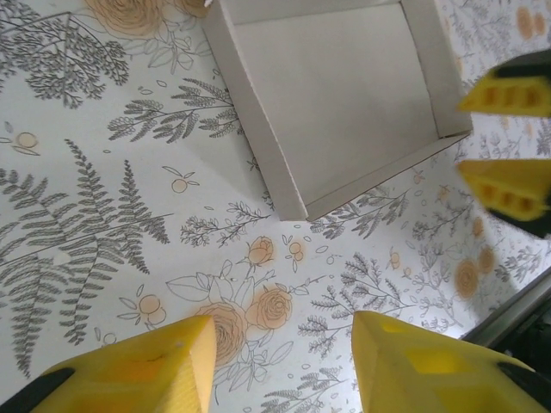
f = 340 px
How far must the jaws travel forward to reach the level of the paper box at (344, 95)?
[A] 20.0cm
[B] 35.8cm
[A]

You're trying to reach the paper box. Move left or right?
[A] left
[B] right
[B]

Up or down, and how much, to bring the fingers in line with the paper box in the wrist camera picture?
[A] 3.6cm up
[B] 3.6cm down
[A]

